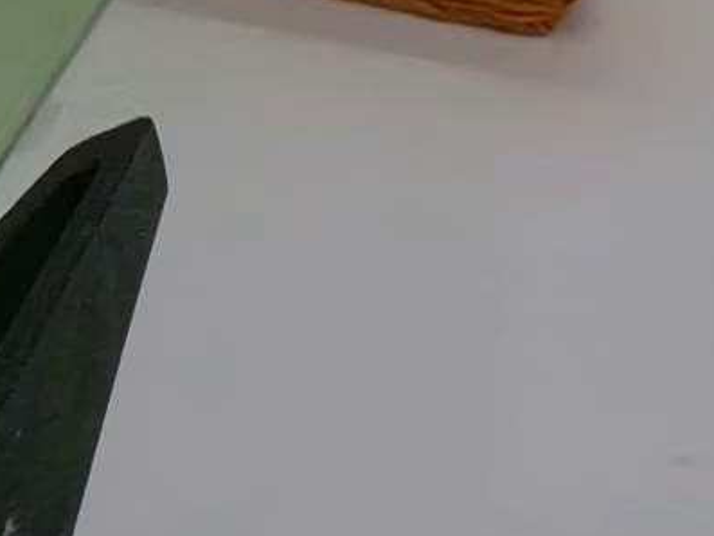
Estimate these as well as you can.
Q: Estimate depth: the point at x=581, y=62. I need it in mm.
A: ~478 mm
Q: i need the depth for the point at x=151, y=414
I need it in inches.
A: ~11.2 in
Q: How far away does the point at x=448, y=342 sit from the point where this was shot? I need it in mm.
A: ~322 mm
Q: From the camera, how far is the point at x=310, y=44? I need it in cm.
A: ~44.7 cm
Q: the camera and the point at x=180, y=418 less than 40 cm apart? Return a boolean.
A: true
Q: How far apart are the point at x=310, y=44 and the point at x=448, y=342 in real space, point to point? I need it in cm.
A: ~16.9 cm
